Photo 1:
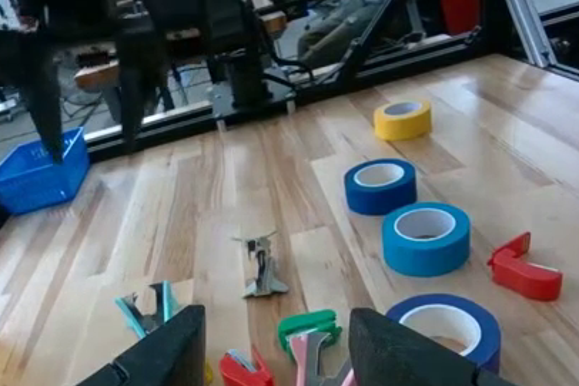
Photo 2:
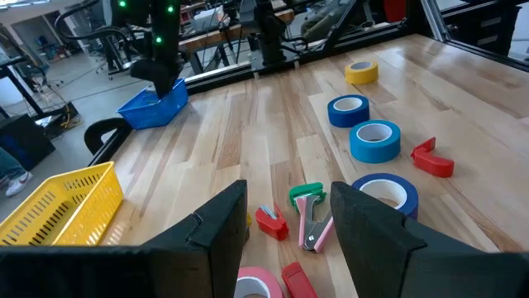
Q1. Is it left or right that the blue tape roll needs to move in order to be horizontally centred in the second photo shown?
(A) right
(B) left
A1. B

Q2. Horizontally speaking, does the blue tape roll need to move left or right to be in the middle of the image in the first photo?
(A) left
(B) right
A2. A

